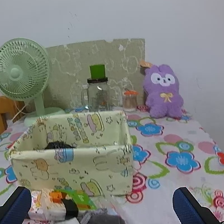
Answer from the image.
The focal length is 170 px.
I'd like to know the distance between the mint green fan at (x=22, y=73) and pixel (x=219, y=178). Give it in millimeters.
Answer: about 586 mm
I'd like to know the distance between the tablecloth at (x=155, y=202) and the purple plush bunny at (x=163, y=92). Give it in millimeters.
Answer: about 411 mm
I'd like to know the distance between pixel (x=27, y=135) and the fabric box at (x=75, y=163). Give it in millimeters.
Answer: about 130 mm
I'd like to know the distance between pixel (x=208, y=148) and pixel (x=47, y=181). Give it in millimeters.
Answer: about 375 mm
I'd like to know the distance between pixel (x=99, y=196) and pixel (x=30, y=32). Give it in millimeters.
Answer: about 709 mm
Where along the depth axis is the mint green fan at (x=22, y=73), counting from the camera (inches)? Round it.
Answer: about 19 in
